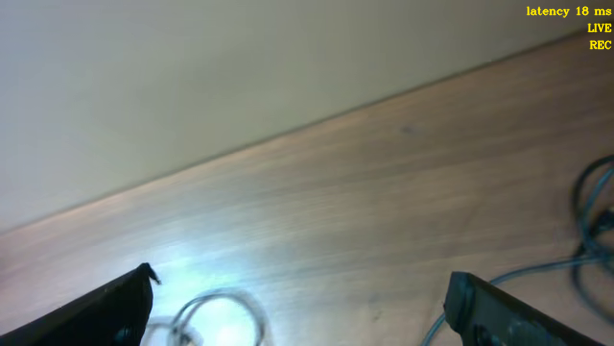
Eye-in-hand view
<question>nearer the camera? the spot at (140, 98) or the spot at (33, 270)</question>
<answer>The spot at (140, 98).</answer>
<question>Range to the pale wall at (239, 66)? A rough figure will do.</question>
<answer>0.39 m.</answer>
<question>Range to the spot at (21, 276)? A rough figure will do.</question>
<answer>0.64 m.</answer>
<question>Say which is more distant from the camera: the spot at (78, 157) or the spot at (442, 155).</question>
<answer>The spot at (78, 157).</answer>
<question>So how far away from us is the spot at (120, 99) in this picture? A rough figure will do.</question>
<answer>0.41 m.</answer>
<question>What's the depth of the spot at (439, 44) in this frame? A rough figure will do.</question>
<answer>0.41 m.</answer>
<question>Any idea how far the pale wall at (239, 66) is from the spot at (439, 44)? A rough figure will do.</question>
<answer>0.26 m.</answer>
